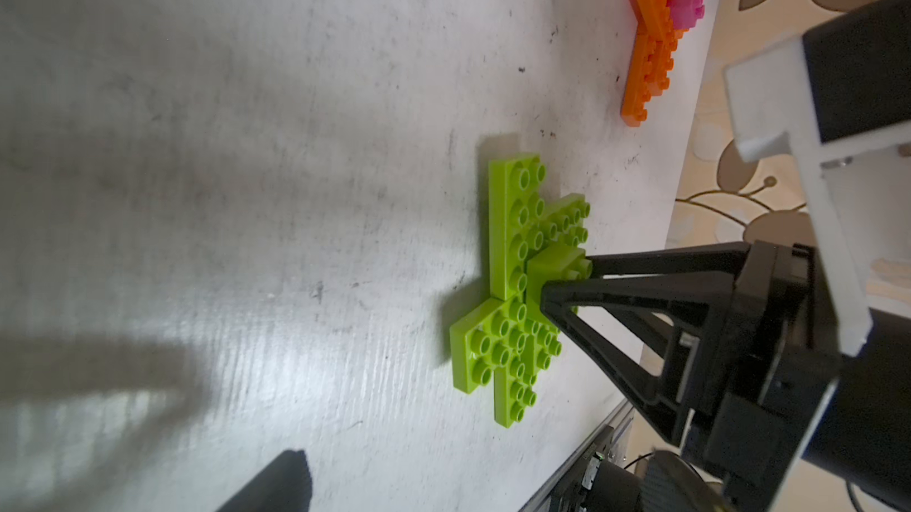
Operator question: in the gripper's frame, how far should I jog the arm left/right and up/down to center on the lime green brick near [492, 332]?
0.007 m to the right, 0.021 m down
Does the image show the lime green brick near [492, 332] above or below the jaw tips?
above
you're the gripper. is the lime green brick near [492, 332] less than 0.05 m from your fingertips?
no
